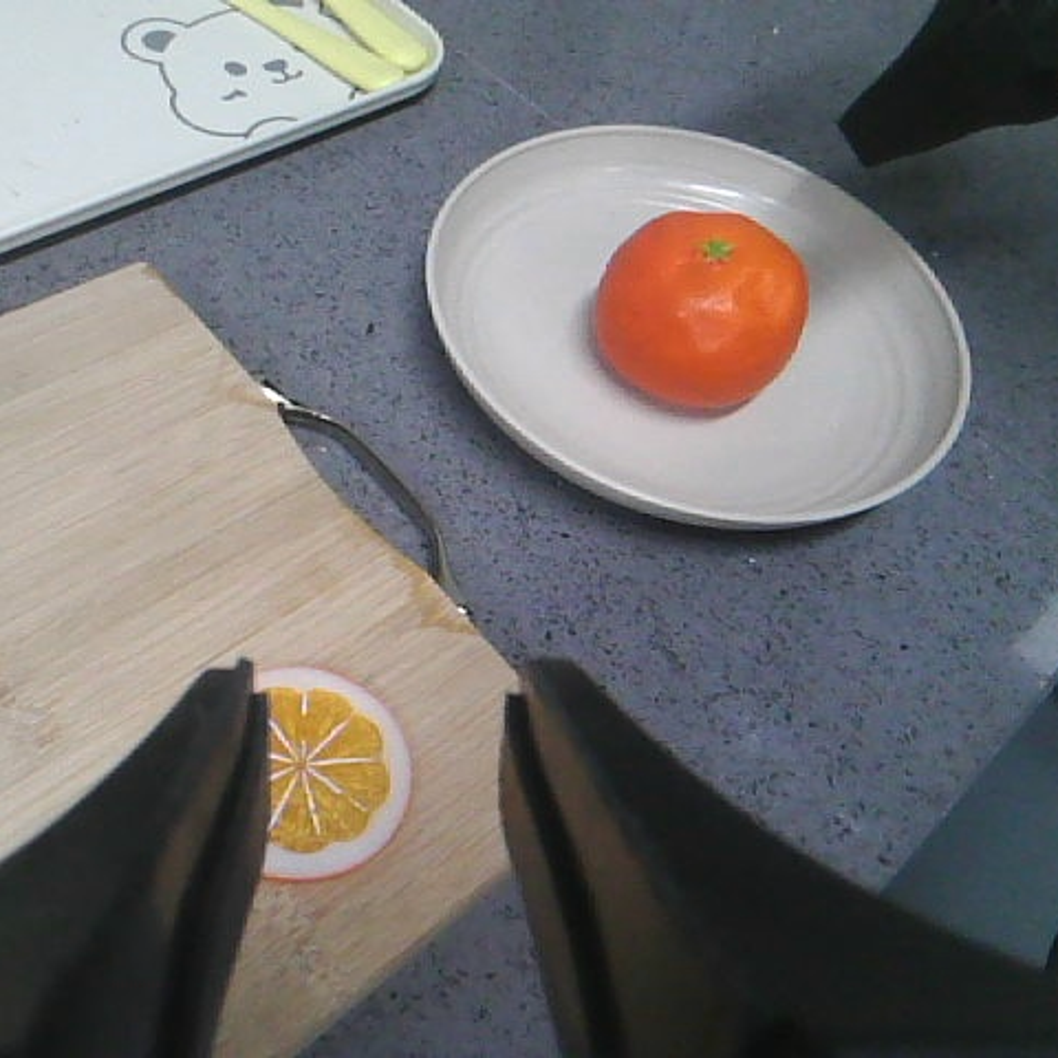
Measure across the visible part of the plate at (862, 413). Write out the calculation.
True size ~ 19.6 cm
Edge pixels: (430, 240), (963, 418)
Size in the image = sqrt((963 - 430)**2 + (418 - 240)**2) = 562 px
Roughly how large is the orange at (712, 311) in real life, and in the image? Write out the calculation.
True size ~ 6.9 cm
Edge pixels: (605, 275), (799, 340)
Size in the image = sqrt((799 - 605)**2 + (340 - 275)**2) = 205 px
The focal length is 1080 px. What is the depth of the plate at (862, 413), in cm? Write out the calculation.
Depth = focal length * true size / size in the image = 1080 * 19.6 / 562 = 37.7 cm
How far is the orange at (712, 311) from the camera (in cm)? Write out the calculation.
Depth = focal length * true size / size in the image = 1080 * 6.9 / 205 = 36.4 cm
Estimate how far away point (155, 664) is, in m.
0.298
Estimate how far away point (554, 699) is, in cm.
10.6
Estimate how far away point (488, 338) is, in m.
0.407
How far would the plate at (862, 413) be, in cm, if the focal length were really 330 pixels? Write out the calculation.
Depth = focal length * true size / size in the image = 330 * 19.6 / 562 = 11.5 cm
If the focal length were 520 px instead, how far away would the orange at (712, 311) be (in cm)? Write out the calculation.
Depth = focal length * true size / size in the image = 520 * 6.9 / 205 = 17.5 cm
